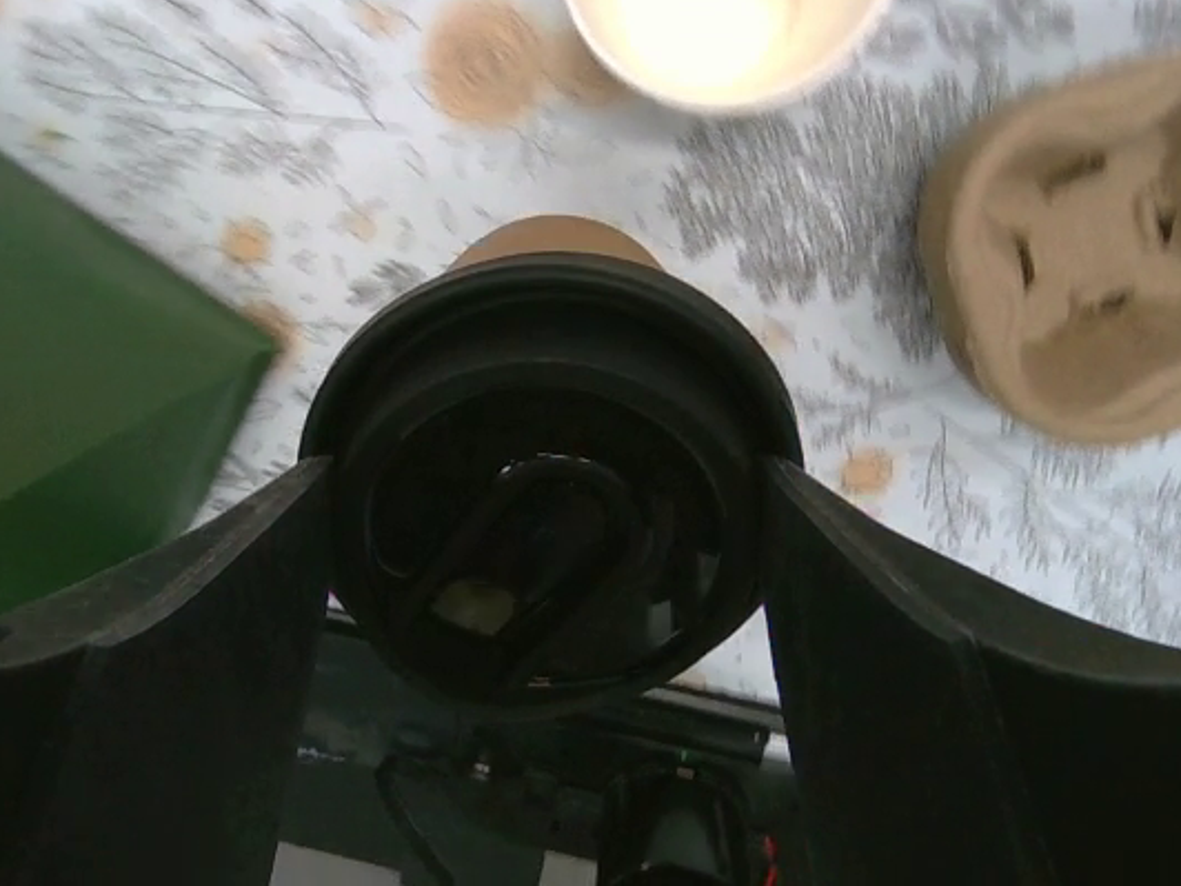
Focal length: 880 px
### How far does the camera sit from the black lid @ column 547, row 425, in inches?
5.4

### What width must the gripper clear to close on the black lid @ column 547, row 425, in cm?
7.7

